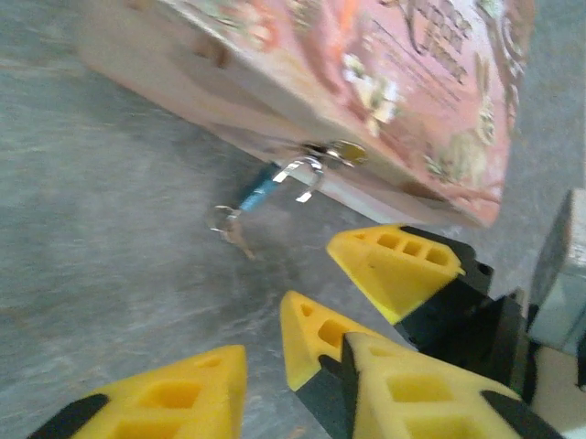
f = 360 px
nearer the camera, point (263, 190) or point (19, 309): point (19, 309)
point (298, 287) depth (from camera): 9.6 inches
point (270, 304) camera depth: 9.1 inches
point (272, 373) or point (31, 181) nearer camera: point (31, 181)
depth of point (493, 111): 8.7 inches
